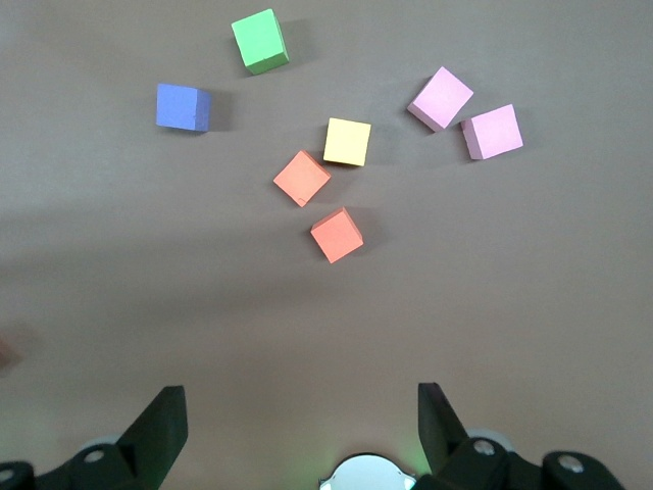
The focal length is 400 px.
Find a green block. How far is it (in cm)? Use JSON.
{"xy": [257, 33], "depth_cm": 54.7}
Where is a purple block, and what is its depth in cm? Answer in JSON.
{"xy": [445, 94], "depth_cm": 54.8}
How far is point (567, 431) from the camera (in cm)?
71.2
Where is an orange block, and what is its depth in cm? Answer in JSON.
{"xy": [337, 234], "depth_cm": 59.9}
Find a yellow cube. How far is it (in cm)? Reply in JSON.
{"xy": [348, 137], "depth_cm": 56.8}
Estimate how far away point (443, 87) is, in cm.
54.6
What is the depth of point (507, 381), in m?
0.699
